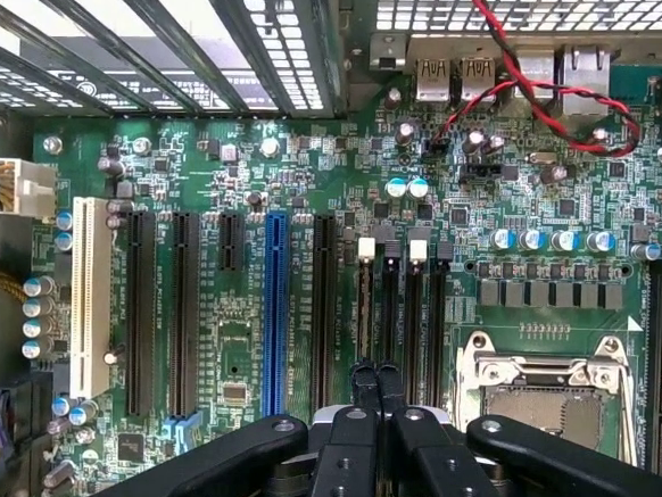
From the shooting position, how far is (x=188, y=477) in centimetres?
8.2

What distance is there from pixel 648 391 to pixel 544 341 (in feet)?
0.161

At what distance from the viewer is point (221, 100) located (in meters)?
0.180

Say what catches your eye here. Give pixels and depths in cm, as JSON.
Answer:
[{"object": "motherboard", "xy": [319, 124], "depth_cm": 19.7}, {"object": "CPU socket", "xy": [549, 390], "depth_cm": 18.7}]

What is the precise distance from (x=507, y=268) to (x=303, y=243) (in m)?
0.089

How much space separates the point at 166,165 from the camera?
201mm

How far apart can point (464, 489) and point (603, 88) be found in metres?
0.152

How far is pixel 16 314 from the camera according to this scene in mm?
203

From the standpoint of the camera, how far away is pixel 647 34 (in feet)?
0.505

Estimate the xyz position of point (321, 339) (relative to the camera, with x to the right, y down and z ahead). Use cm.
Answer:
(-0.4, 3.9, 19.1)

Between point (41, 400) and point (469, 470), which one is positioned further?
point (41, 400)

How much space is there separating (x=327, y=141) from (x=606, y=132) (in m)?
0.115

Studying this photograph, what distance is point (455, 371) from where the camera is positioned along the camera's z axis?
0.629ft

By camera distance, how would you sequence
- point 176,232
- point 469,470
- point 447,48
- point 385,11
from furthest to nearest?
point 176,232, point 447,48, point 385,11, point 469,470

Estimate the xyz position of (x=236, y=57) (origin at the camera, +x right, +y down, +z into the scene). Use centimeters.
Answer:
(-2.9, -5.9, 13.9)

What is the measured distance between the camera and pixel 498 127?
19.2cm

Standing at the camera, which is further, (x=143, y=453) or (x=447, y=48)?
(x=143, y=453)

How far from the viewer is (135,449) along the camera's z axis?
202mm
